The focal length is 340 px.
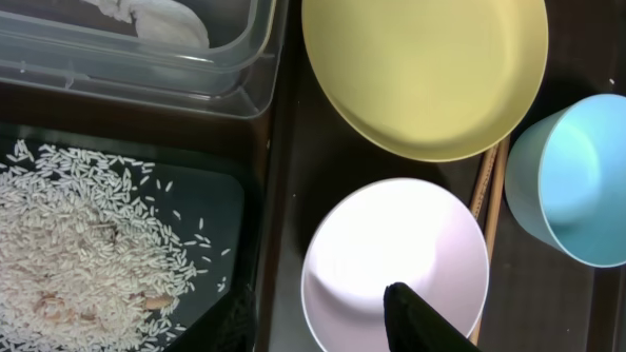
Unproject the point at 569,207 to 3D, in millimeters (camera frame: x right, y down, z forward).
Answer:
(212, 26, 276)

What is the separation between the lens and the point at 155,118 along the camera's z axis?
213 mm

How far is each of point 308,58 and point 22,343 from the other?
0.24 meters

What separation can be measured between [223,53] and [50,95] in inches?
4.08

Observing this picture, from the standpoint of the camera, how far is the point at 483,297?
0.21m

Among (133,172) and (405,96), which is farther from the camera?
(405,96)

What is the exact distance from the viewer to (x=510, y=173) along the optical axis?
0.26 m

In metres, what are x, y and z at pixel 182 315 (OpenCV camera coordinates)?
(-0.083, 0.089, 0.218)

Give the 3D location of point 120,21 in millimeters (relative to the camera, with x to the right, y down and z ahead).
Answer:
(-114, -92, 204)

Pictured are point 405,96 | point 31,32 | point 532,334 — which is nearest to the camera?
point 31,32

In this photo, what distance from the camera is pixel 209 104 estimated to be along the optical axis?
219 millimetres

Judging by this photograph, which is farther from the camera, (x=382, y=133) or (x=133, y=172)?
(x=382, y=133)

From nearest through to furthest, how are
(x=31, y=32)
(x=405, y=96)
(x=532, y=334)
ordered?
1. (x=31, y=32)
2. (x=405, y=96)
3. (x=532, y=334)

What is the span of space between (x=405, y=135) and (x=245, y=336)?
0.644ft

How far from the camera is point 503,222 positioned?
266 millimetres

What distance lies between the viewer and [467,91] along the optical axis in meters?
0.26

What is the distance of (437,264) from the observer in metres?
0.24

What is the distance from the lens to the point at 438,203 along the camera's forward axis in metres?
0.22

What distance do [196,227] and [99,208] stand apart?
5.7 cm

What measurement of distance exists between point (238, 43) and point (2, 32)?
12.3 centimetres

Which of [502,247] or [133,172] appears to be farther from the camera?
[502,247]

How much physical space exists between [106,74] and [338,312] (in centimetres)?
20.8

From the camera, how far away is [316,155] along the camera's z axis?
0.772 feet
